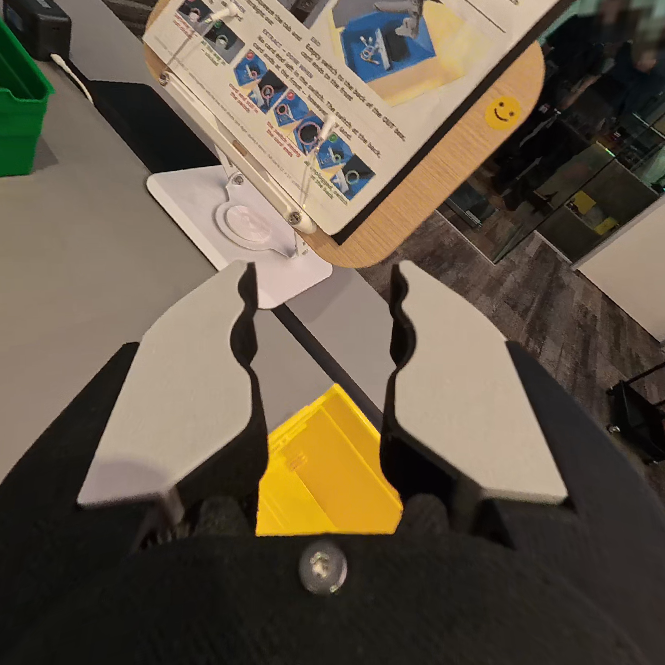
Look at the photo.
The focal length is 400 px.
### What's the depth to the spot at pixel (85, 205), in centimeters? Leave out the unit.
40.7

### What's the depth to the spot at pixel (290, 7), in centimeters? Leave out the unit.
31.9

### What's the depth to the spot at pixel (640, 214), in centimeters? Leave out the unit.
316.0

### What's the depth to the spot at pixel (216, 305), in centimeters? Leave out the unit.
10.4

### What's the depth to the spot at pixel (656, 315), in centimeters? Leave out the unit.
341.8

### What's the depth to the spot at pixel (361, 49), in centimeters? Leave out the unit.
30.8

